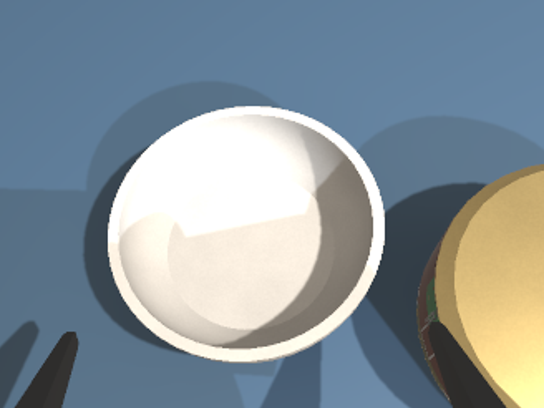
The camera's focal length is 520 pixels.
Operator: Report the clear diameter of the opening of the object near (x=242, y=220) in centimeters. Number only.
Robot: 8
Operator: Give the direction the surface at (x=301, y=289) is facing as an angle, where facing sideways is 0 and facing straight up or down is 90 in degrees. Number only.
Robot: 90
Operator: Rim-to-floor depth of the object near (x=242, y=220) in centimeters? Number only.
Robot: 2
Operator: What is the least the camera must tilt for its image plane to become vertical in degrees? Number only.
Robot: 63
